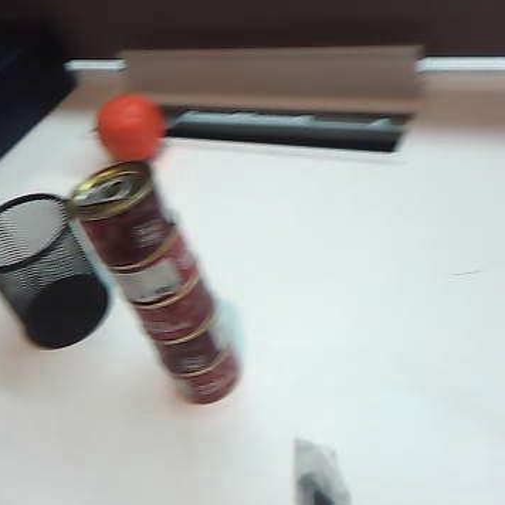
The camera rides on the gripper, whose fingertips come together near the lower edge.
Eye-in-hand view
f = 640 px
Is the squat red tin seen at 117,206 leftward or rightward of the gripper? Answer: left
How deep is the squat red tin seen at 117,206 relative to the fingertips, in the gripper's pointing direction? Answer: 24.2 centimeters
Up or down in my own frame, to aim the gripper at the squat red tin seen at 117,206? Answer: down
